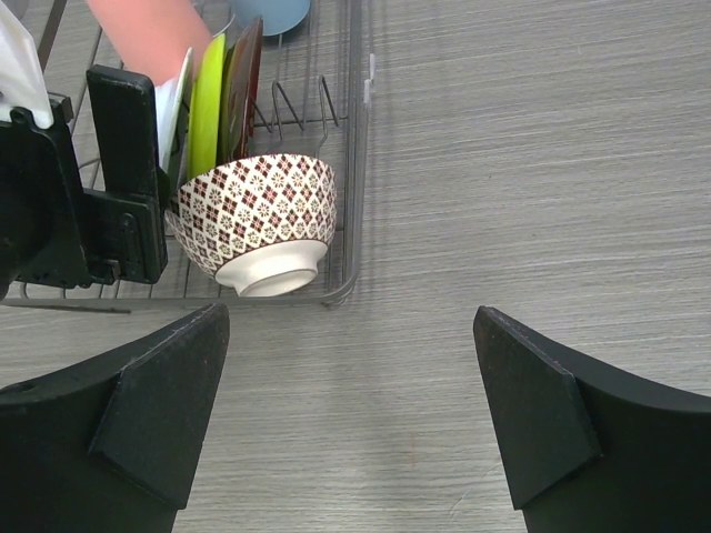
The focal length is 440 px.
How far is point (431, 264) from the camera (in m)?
0.353
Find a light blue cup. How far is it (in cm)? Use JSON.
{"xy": [282, 21], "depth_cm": 41.3}
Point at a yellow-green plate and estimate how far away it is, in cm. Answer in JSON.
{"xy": [203, 124], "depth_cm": 26.8}
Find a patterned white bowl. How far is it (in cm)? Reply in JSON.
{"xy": [252, 221], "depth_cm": 24.7}
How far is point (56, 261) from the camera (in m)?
0.188
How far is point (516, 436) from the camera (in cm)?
11.1
